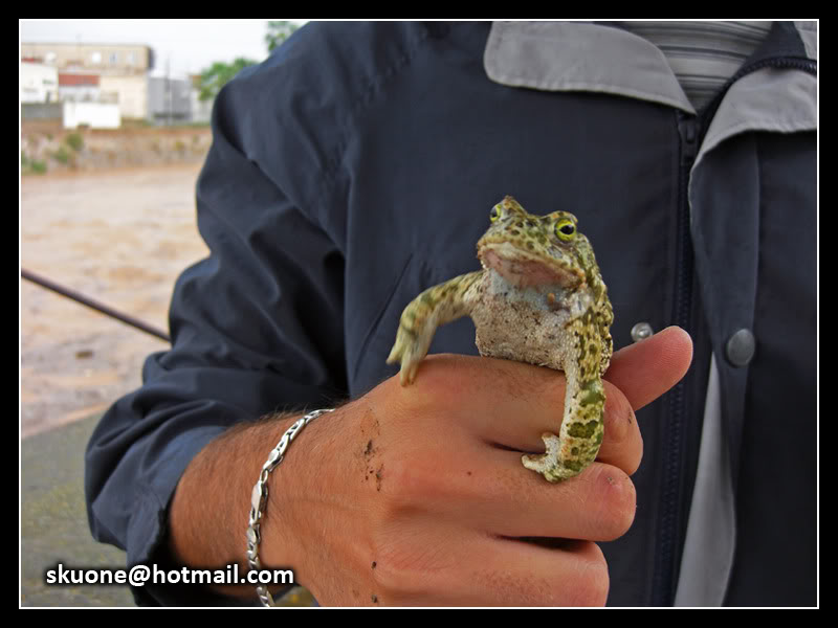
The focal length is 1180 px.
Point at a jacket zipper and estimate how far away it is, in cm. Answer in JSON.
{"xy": [685, 320], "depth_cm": 80.7}
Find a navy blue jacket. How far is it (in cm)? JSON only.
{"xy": [411, 217], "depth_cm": 83.1}
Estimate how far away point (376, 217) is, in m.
0.841
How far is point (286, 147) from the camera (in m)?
0.874
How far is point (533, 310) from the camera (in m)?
0.605
